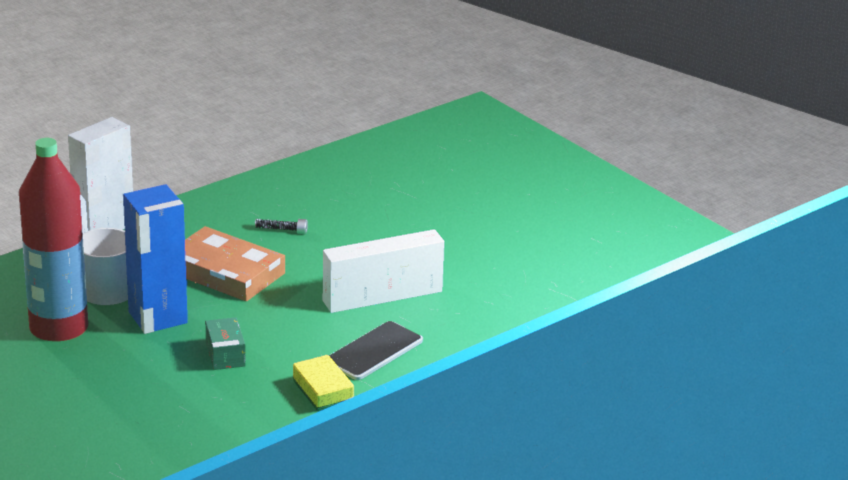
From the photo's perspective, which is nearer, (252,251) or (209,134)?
(252,251)

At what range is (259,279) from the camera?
326.4cm

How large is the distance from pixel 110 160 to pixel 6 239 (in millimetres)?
1404

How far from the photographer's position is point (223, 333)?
3098 mm

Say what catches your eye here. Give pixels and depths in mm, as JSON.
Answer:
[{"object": "bolt", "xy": [283, 225], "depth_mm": 3423}, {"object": "box", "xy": [102, 170], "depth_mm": 3343}]

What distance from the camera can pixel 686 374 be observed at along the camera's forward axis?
115.08 inches

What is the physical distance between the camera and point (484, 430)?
8.814 ft

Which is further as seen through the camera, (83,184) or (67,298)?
(83,184)

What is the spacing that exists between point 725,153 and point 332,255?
6.978 ft

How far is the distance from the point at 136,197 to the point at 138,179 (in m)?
1.849

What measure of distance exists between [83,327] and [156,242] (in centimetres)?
18.4

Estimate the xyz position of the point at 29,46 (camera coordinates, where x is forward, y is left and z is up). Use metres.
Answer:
(5.531, 1.033, 0.507)

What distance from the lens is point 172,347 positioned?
10.287 feet

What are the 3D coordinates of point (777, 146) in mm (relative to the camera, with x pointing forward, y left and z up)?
(5164, -864, 229)

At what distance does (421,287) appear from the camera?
3.272 meters

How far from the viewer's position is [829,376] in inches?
124.65

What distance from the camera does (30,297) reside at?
3.120 metres

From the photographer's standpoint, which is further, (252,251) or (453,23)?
(453,23)
